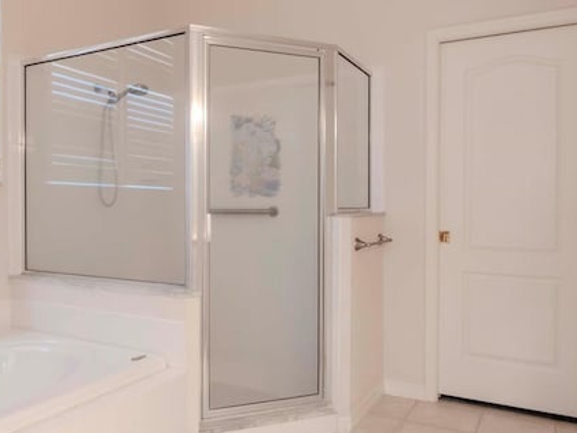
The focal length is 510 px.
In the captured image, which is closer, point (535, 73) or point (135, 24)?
point (535, 73)

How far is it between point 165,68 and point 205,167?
1.71 ft

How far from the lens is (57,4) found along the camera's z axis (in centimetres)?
289

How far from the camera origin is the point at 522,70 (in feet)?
9.34

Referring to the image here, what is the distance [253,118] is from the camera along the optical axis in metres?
2.66

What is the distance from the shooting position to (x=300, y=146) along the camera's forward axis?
264cm

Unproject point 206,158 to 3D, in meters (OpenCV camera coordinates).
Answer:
(-0.37, -0.26, 2.29)

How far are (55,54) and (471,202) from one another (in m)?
2.40

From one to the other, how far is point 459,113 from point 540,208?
0.67 metres

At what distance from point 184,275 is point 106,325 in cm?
46

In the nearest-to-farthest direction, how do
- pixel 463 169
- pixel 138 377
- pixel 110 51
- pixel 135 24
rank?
pixel 138 377 < pixel 110 51 < pixel 463 169 < pixel 135 24

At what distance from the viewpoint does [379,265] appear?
10.1 ft

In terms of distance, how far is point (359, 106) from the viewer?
9.73 ft

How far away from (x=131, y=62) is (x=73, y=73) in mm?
390

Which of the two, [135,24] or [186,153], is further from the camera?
[135,24]

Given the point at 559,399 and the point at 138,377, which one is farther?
the point at 559,399

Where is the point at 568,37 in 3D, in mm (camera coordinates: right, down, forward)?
(1433, -922, 2747)

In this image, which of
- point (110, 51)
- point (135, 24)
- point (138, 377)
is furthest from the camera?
point (135, 24)

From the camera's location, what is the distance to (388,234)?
122 inches

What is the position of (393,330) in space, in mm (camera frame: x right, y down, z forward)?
(616, 674, 3123)

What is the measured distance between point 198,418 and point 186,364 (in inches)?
10.1

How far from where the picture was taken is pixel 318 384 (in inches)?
102

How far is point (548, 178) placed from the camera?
9.22ft
